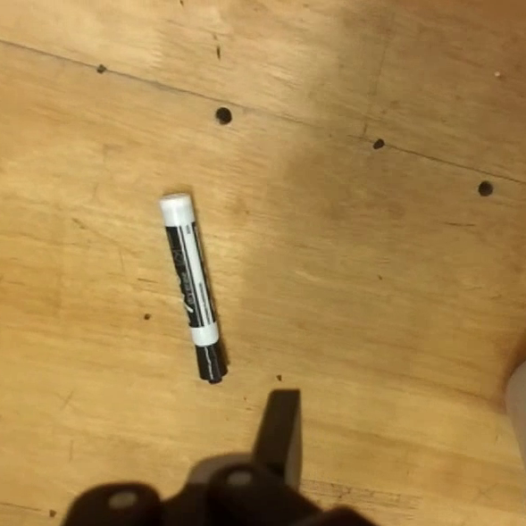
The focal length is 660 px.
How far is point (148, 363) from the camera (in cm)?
42.6
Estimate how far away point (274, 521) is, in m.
0.102
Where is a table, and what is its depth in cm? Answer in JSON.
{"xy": [48, 267], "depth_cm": 40.0}
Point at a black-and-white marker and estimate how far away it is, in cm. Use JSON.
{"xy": [195, 289], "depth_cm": 39.1}
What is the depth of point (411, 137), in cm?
38.1
